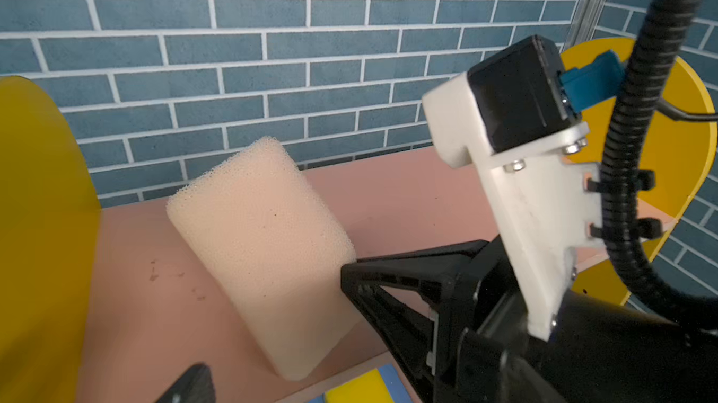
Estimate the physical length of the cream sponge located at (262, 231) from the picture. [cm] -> approximately 10.6 cm
